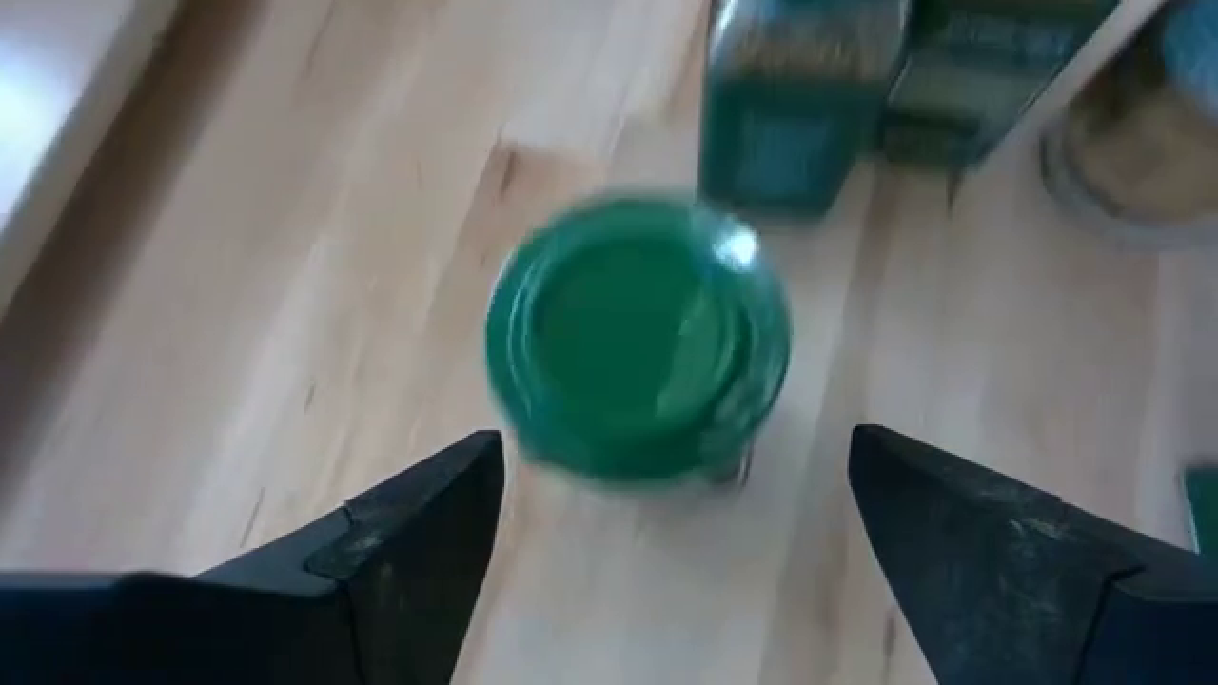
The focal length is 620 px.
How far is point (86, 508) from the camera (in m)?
0.205
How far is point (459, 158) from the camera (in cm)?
22.4
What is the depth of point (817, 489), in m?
0.183
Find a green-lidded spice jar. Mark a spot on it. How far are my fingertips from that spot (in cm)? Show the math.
Where the fingertips would meet: pixel (670, 455), depth ≈ 11.0 cm
Green-lidded spice jar: pixel (802, 54), depth ≈ 12.6 cm
Ahead = object depth − fingertip depth = 12.6 − 11.0 = 1.6 cm
Right of the fingertips ≈ 2.9 cm
Down from the fingertips ≈ -7.9 cm
Straight-line distance = √(ahead² + right² + down²) = √(1.6² + 2.9² + (-7.9)²) = 8.6 cm
